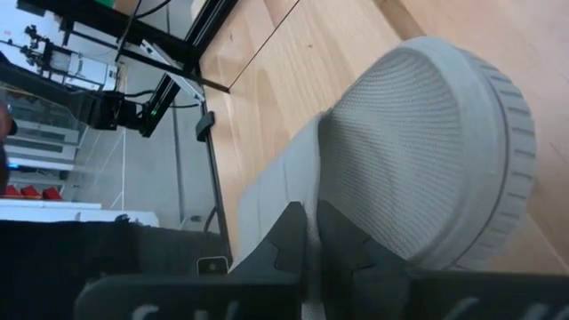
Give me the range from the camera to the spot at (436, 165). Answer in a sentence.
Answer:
It's about 9.8 cm away.
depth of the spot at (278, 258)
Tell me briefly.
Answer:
Depth: 6.3 cm.
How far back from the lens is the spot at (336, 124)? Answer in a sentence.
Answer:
Its depth is about 13.9 cm.
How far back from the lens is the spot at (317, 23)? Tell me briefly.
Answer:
About 27.9 cm.
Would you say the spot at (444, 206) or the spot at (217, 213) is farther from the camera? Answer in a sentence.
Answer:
The spot at (217, 213) is the more distant one.
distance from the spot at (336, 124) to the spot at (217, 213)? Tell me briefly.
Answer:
34.3 cm or so.
